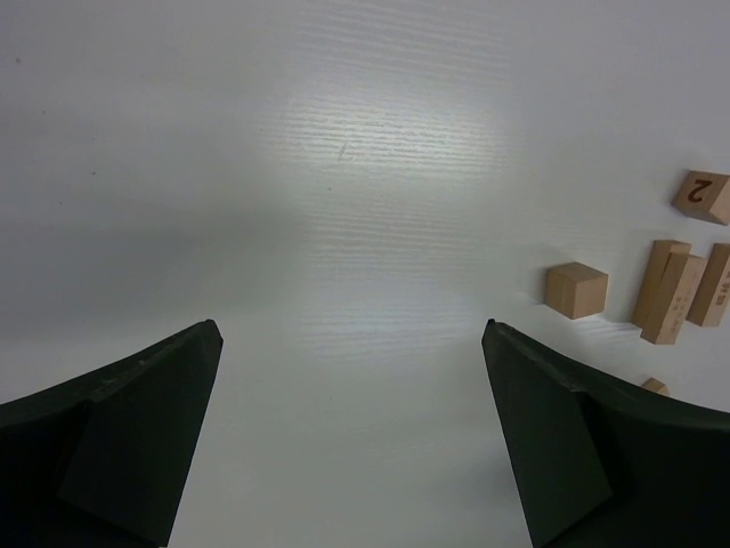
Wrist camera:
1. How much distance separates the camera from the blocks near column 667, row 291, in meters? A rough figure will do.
Close to 0.35 m.
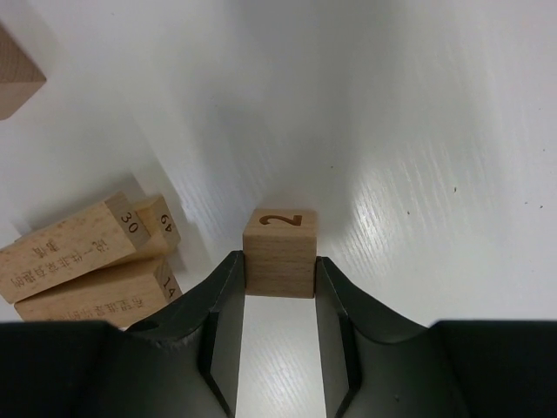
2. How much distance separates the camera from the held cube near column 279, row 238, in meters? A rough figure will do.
Close to 0.13 m.
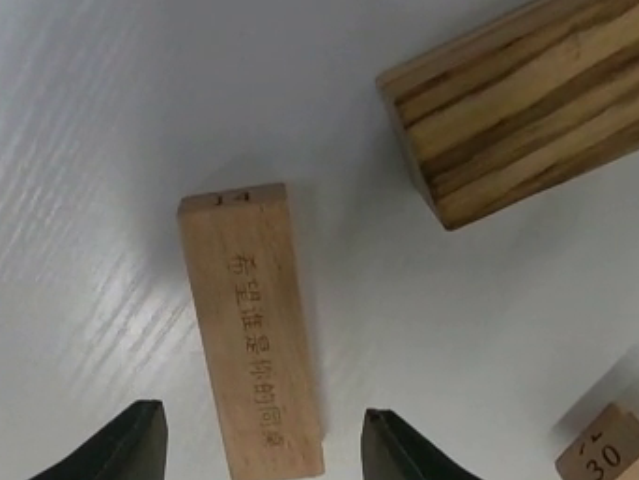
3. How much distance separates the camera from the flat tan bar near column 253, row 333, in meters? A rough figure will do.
Close to 0.17 m.
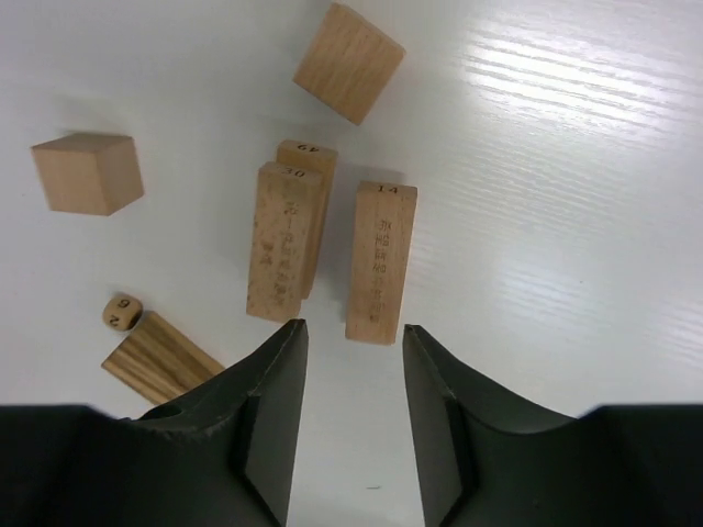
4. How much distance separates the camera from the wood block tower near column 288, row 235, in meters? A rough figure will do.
Close to 0.19 m.
